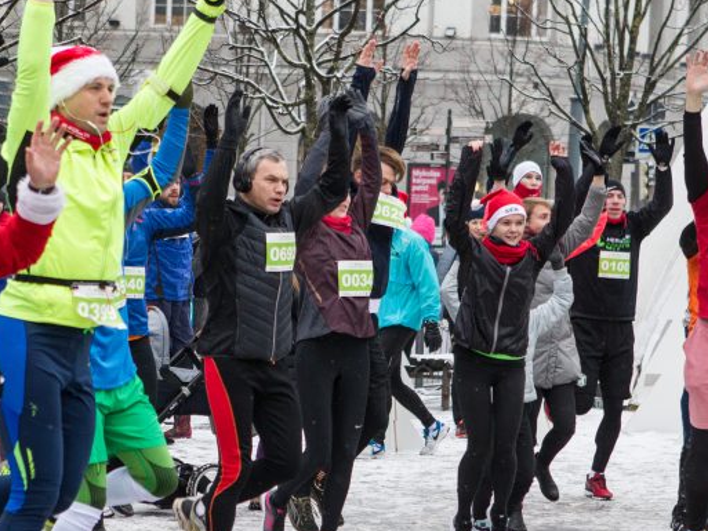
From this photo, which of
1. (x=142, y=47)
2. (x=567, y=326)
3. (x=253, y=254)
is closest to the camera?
(x=253, y=254)

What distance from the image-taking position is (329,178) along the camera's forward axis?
7.96 meters

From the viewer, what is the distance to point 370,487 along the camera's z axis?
39.1ft

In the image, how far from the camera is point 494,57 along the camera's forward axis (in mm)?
45145

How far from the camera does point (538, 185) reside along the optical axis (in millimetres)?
11462

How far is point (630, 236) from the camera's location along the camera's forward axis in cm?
1129

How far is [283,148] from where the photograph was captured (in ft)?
146

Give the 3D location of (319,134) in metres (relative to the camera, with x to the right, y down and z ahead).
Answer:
(-0.15, -0.58, 8.07)

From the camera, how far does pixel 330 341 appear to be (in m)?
8.49

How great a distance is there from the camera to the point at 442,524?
1033 cm

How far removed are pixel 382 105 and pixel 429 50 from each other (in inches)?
368

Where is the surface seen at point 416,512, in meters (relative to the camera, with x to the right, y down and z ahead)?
(0.37, 1.48, 10.79)

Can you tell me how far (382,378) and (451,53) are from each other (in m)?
34.9

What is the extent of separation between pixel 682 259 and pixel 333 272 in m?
9.77

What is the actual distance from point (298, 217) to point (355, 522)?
2967 millimetres

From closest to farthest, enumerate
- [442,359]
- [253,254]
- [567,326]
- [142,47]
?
[253,254] → [567,326] → [442,359] → [142,47]

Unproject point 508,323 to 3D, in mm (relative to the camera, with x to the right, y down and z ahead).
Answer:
(776, 292, 9117)

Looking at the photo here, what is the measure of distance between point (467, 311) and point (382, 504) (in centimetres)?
234

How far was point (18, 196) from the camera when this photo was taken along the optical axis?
5.36 m

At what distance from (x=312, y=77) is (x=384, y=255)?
12.1m

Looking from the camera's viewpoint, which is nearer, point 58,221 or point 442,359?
point 58,221

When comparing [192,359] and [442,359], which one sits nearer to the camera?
[192,359]

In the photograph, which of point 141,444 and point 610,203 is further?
point 610,203
